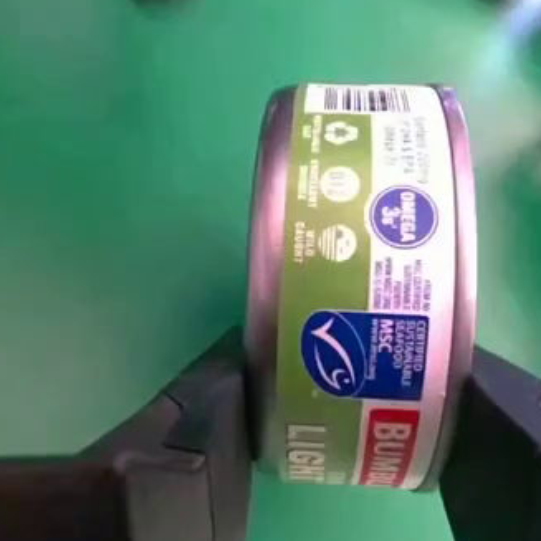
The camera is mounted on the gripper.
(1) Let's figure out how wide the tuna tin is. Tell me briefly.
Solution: About 3.4cm, judging by the image.
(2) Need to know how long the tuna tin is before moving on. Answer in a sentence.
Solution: I'd guess 7.1cm.
